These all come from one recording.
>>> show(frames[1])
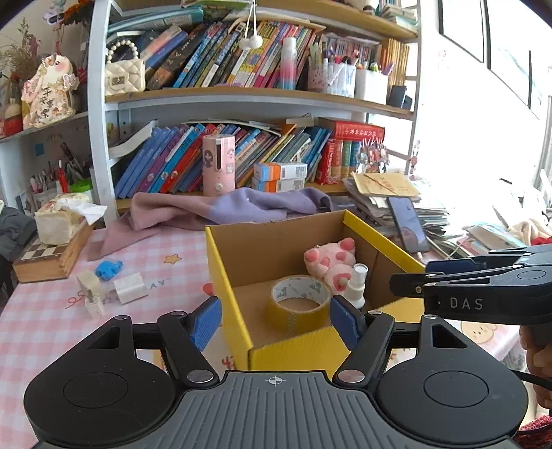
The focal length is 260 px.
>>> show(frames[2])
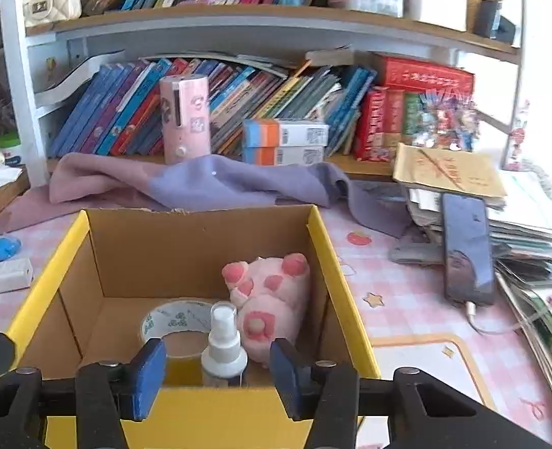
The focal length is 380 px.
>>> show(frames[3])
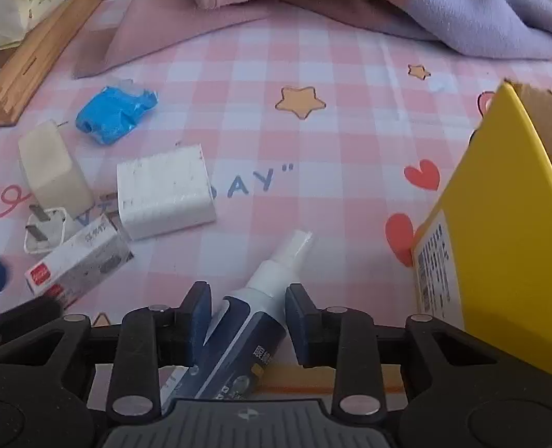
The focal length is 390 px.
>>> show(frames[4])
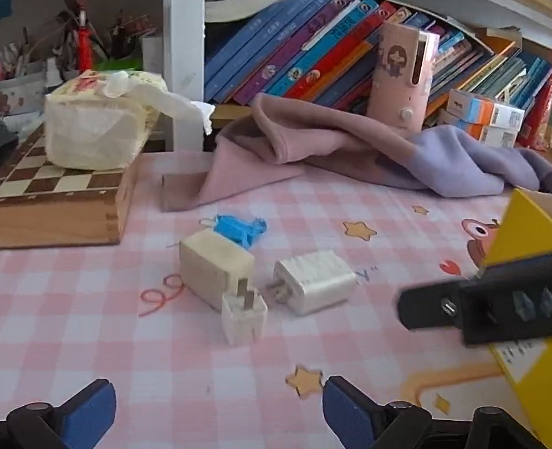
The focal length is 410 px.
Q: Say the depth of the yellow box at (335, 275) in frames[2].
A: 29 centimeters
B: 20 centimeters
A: A
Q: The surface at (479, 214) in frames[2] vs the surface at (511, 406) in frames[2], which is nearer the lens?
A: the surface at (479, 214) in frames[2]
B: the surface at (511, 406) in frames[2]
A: B
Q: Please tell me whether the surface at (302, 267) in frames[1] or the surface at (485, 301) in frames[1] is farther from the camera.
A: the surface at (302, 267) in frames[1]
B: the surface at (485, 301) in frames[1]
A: A
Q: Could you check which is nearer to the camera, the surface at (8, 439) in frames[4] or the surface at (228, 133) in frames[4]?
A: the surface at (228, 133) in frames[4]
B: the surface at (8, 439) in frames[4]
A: B
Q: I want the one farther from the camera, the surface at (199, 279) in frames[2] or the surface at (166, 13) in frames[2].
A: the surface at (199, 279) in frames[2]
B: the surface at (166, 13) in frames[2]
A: B
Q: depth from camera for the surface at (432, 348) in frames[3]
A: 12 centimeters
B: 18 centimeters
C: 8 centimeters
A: C
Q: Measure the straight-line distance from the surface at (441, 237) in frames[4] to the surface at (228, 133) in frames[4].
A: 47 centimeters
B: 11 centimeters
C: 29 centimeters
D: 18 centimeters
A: C
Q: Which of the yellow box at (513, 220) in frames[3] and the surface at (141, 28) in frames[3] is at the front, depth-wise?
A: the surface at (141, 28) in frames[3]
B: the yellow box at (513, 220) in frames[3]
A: B
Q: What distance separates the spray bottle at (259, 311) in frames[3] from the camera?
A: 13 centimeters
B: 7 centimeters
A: A
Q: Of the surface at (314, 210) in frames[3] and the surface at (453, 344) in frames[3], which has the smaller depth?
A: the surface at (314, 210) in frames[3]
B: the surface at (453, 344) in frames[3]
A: B
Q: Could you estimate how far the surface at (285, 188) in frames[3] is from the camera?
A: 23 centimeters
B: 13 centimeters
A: A
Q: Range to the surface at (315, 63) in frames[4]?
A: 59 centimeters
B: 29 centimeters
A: A
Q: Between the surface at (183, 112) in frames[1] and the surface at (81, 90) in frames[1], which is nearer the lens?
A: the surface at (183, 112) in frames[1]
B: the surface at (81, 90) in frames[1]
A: B
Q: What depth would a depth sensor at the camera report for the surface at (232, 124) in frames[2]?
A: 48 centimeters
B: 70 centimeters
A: B
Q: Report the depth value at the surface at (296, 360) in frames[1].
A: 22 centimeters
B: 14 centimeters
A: A
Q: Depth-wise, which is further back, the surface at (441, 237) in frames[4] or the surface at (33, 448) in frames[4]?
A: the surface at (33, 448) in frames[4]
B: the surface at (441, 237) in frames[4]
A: B
